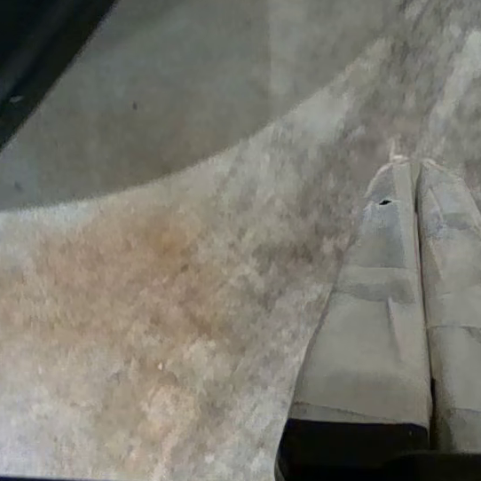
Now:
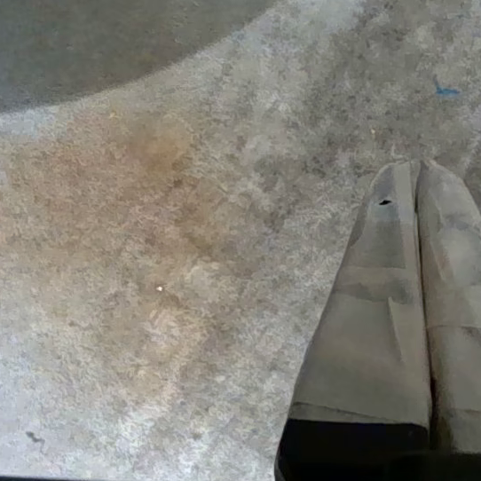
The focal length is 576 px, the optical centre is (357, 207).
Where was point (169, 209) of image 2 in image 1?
[174, 292]
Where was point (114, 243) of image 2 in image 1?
[121, 324]
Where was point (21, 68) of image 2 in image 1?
[60, 170]
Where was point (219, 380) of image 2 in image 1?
[208, 460]
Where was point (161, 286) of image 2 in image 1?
[161, 364]
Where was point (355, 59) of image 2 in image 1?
[338, 163]
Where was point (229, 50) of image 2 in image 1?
[236, 156]
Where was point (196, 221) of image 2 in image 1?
[198, 302]
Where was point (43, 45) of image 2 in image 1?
[81, 152]
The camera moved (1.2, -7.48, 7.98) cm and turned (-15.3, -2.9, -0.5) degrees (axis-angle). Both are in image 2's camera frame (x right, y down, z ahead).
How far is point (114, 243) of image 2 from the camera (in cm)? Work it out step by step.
In image 1: (121, 324)
Lens distortion: small
Corrected for the turn = (121, 324) rotated by (15.3, 2.9, 0.5) degrees = (158, 166)
Parallax in y = 166 - 243 = -77 px
Pixels from centre = 166 - 207 = -41 px
Depth = (focal length * move down - pixels from centre * move ahead) / parallax = (576 * (-7.48) - (-41) * 7.98) / (-77) = (-4308.48 - (-327.18)) / (-77) = -3981.3 / (-77) = 51.7 cm
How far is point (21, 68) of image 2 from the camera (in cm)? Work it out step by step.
In image 1: (60, 170)
Lens distortion: small
Corrected for the turn = (60, 170) rotated by (15.3, 2.9, 0.5) degrees = (82, 9)
Parallax in x = 82 - 21 = 61 px
Pixels from centre = 82 - 357 = -275 px
Depth = (focal length * move right - pixels from centre * move ahead) / parallax = (576 * 1.2 - (-275) * 7.98) / 61 = (691.2 - (-2194.5)) / 61 = 2885.7 / 61 = 47.3 cm
